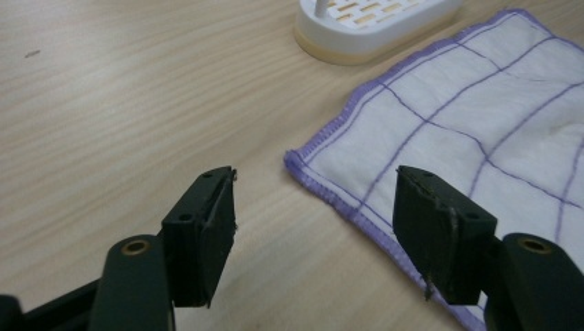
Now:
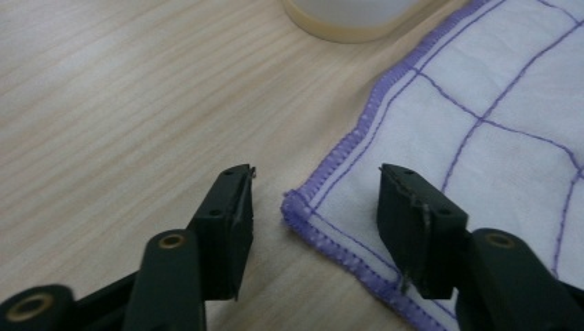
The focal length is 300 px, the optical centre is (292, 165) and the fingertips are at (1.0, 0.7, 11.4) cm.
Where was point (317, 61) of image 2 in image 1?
[315, 74]
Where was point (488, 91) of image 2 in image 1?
[432, 104]
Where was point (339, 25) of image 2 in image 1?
[332, 51]
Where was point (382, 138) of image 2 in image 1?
[357, 125]
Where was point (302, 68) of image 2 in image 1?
[303, 77]
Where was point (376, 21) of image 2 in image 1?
[359, 50]
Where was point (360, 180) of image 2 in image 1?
[340, 149]
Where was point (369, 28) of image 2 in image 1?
[354, 55]
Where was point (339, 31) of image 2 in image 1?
[332, 55]
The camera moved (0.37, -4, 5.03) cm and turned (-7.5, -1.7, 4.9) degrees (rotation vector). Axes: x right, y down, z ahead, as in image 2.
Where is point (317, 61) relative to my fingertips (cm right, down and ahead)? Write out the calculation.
Match in image 1: (315, 74)
Lens distortion: small
Without the rotation = (315, 74) rotated by (7.5, 1.7, -4.9) degrees = (315, 27)
Parallax in y = 27 - 61 = -34 px
Pixels from centre = 27 - 165 = -138 px
Depth = (focal length * move down - pixels from centre * move ahead) / parallax = (300 * (-4) - (-138) * 5.03) / (-34) = (-1200 - (-694.14)) / (-34) = -505.86 / (-34) = 14.9 cm
Right of the camera = (x - centre x) * depth / focal length = (317 - 292) * 14.9 / 300 = 1.2 cm
Down from the camera = (y - centre y) * depth / focal length = (61 - 165) * 14.9 / 300 = -5.2 cm
Offset = (right, down, depth) - fingertips = (1.2, -5.2, 14.9) - (1.0, 0.7, 11.4) = (0.2, -5.9, 3.5) cm
Between the fingers? no
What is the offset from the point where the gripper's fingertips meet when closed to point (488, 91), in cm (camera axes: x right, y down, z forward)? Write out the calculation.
Match in image 1: (432, 104)
Lens distortion: small
Without the rotation = (432, 104) rotated by (7.5, 1.7, -4.9) degrees = (441, 48)
Parallax in x = 441 - 488 = -47 px
Pixels from centre = 441 - 292 = 149 px
Depth = (focal length * move right - pixels from centre * move ahead) / parallax = (300 * 0.37 - 149 * 5.03) / (-47) = (111 - 749.47) / (-47) = -638.47 / (-47) = 13.6 cm
Right of the camera = (x - centre x) * depth / focal length = (488 - 292) * 13.6 / 300 = 8.9 cm
Down from the camera = (y - centre y) * depth / focal length = (91 - 165) * 13.6 / 300 = -3.4 cm
Offset = (right, down, depth) - fingertips = (8.9, -3.4, 13.6) - (1.0, 0.7, 11.4) = (7.9, -4.1, 2.2) cm
Between the fingers? no
